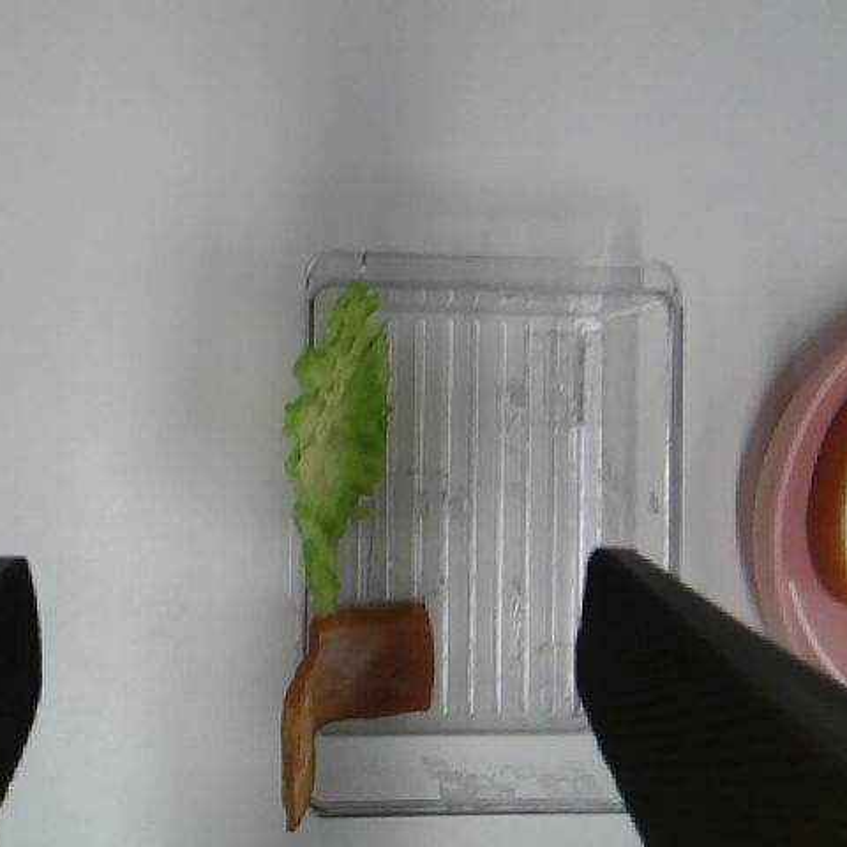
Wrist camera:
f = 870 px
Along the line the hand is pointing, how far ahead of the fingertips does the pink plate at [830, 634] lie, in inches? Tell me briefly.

7.6 inches more.

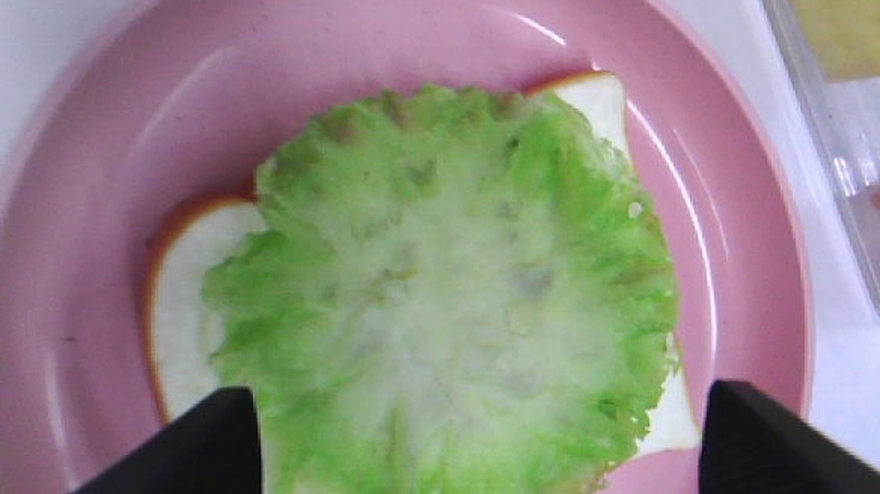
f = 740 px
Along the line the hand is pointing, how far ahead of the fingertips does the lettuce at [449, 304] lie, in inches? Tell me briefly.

2.3 inches more.

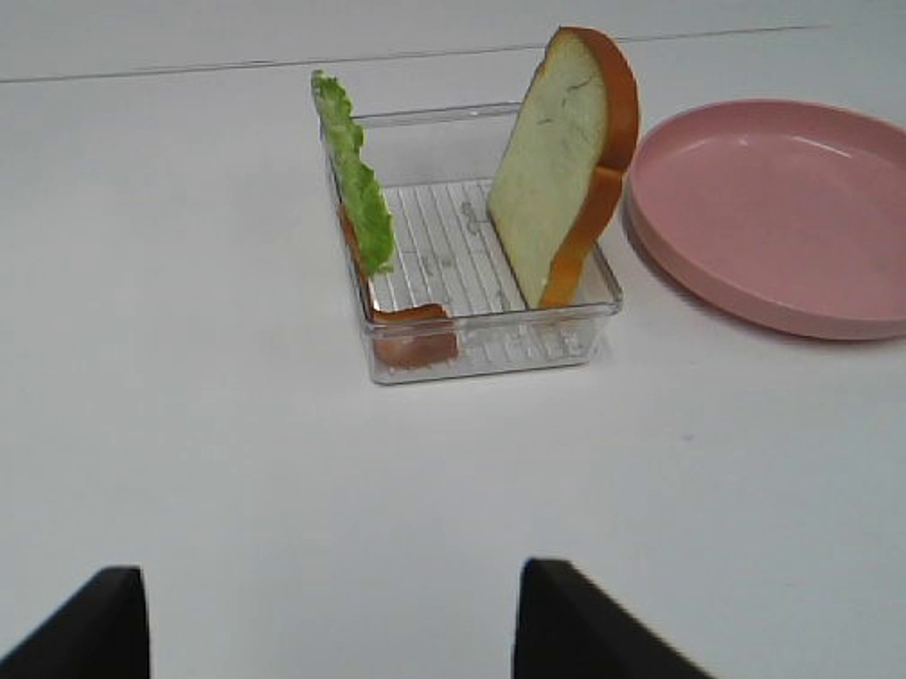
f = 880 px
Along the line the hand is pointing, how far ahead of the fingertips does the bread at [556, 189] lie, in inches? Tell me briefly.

14.8 inches more.

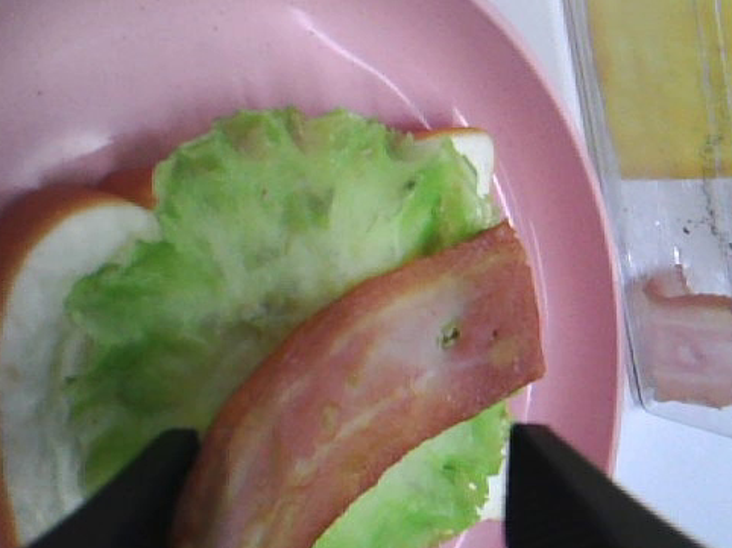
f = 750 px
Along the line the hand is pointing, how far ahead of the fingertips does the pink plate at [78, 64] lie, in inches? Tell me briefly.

1.9 inches more.

